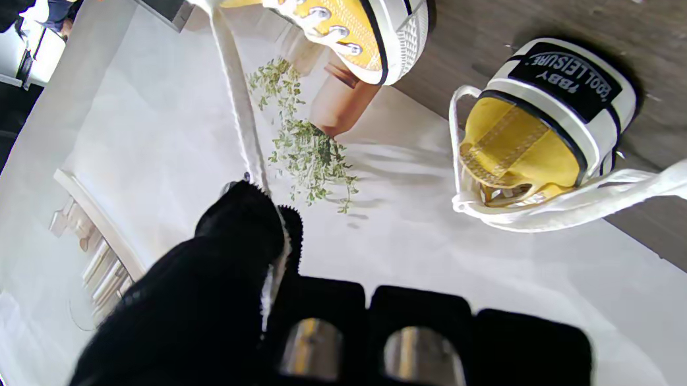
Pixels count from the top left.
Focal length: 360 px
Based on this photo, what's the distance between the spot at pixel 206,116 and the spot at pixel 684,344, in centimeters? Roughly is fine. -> ~70cm
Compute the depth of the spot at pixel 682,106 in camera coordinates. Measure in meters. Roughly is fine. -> ~0.15m
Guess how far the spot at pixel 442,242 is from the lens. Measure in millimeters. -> ~466mm
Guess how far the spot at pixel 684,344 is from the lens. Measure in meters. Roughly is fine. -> ~0.37m
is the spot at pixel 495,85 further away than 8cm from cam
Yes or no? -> Yes
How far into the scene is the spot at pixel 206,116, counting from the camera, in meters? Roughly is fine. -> ~0.63m
